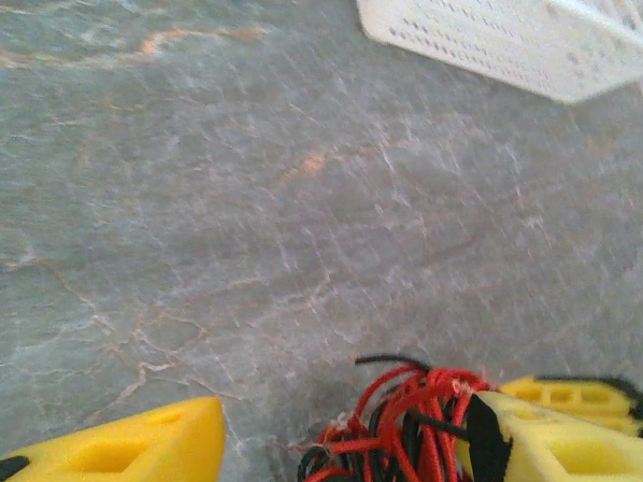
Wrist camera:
<question>What's the approach-axis offset to the basket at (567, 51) from the fingertips?</question>
<answer>32.4 cm.</answer>
<question>Which direction, left or right, aligns the end effector with the basket?</question>
<answer>Right.</answer>
<question>In the picture from the camera on the wrist, what's the up/down difference between the basket and the gripper's direction line?</question>
<answer>Up: 7.6 cm.</answer>
